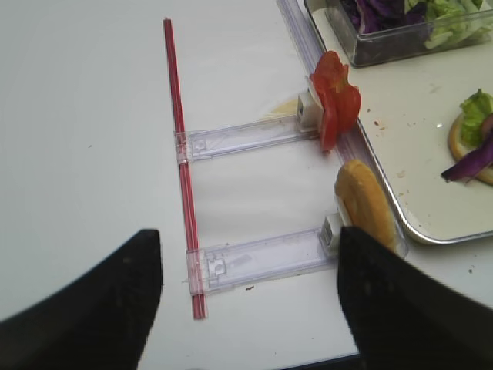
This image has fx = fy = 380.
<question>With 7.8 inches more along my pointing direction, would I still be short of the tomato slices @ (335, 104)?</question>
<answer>Yes</answer>
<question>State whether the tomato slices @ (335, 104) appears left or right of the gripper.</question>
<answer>Right</answer>
